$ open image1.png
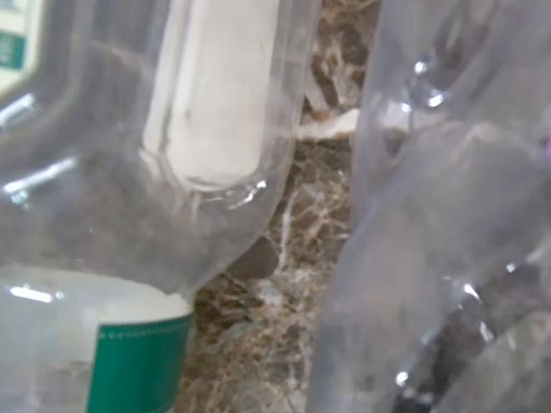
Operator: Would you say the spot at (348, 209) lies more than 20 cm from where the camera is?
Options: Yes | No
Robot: No
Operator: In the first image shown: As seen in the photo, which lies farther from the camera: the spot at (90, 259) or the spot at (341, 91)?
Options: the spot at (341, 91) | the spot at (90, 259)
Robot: the spot at (341, 91)
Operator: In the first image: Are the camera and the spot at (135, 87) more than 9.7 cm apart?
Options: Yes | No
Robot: No
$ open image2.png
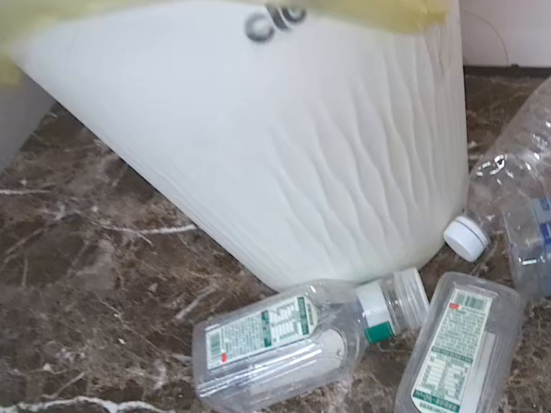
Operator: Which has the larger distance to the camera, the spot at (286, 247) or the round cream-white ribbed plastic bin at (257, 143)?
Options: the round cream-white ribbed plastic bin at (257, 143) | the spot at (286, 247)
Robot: the spot at (286, 247)
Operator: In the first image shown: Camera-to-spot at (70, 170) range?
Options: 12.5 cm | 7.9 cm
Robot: 7.9 cm
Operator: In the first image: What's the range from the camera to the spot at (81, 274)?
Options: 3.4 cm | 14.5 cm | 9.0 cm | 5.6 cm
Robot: 9.0 cm
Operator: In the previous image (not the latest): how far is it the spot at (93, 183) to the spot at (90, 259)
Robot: 1.4 cm
